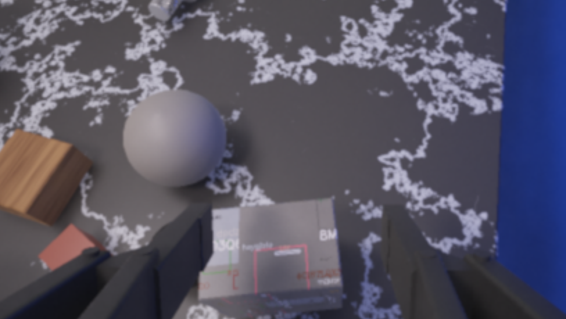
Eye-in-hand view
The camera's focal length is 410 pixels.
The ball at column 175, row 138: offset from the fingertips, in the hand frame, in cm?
Estimate: 8.0 cm left, 2.0 cm up and 9.2 cm forward.

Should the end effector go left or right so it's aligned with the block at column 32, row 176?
Hmm, left.

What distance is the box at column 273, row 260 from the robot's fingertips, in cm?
About 4.1 cm straight-line.

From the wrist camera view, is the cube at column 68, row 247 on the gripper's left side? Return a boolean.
True

